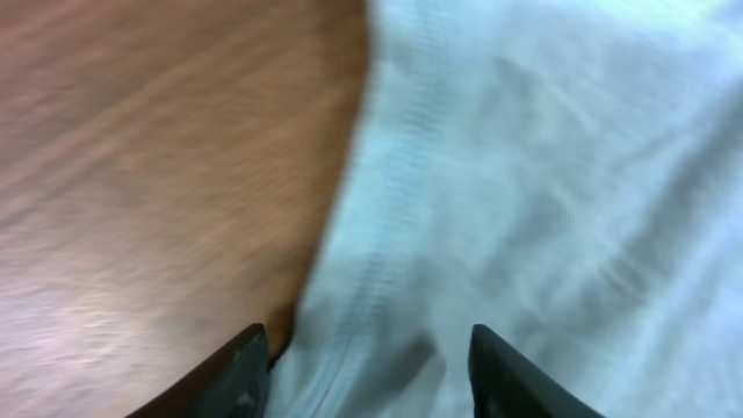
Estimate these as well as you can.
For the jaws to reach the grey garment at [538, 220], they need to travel 5.0 centimeters to the right, 2.0 centimeters up and 2.9 centimeters forward.
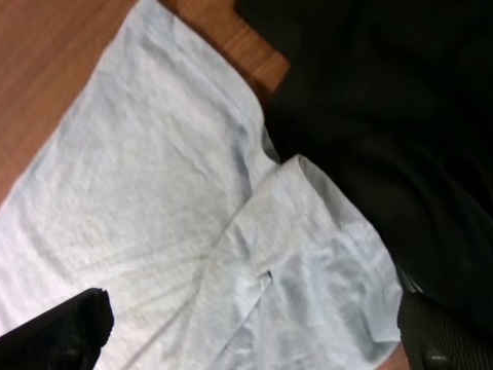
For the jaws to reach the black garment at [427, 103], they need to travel 9.7 centimeters to the right, 3.5 centimeters up and 11.9 centimeters forward.
